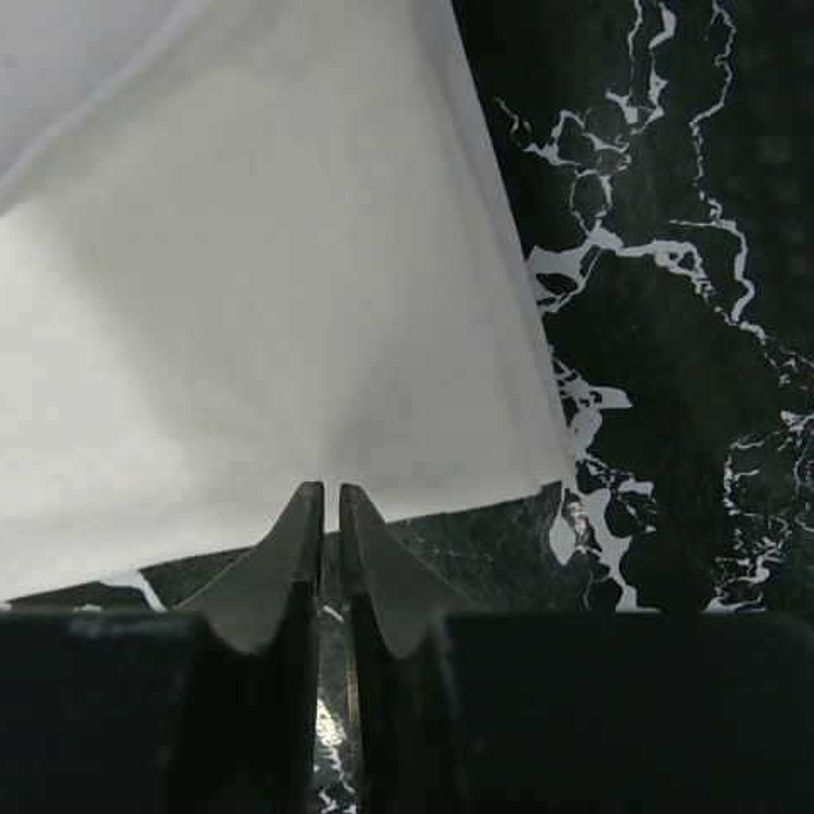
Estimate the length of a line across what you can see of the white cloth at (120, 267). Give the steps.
Real size: about 11.7 cm
Edges: (82, 85), (180, 555)
Apparent size = sqrt((180 - 82)^2 + (555 - 85)^2) = 480 px
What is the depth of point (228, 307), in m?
0.14
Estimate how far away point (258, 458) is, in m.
0.16
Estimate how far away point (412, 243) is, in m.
0.13
